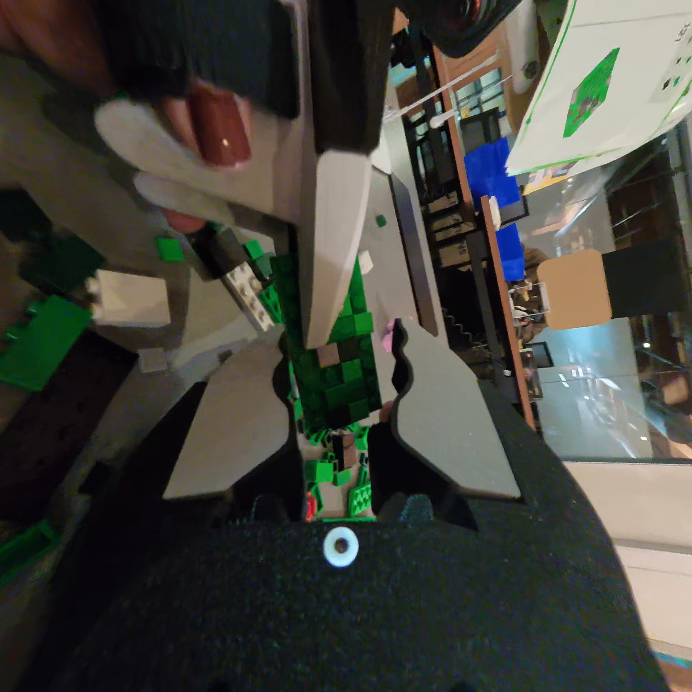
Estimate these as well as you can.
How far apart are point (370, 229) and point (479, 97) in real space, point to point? roughly 380.9 cm
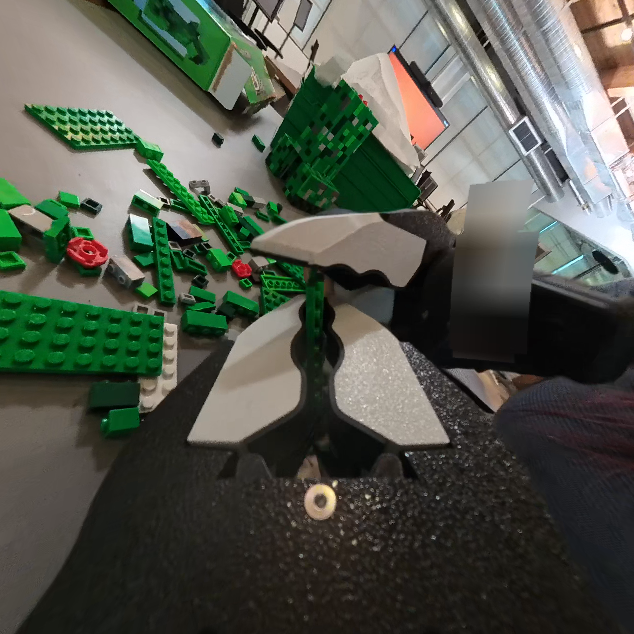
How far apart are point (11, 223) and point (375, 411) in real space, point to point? roughly 16.8 cm
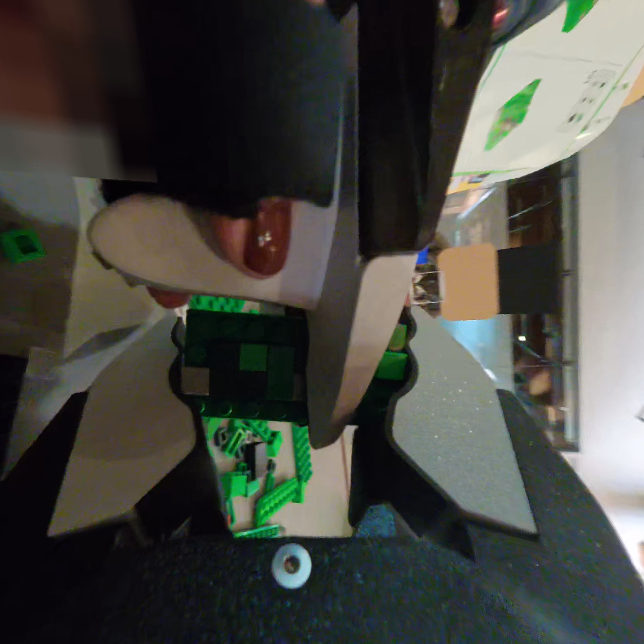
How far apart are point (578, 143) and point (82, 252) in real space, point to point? roughly 51.4 cm
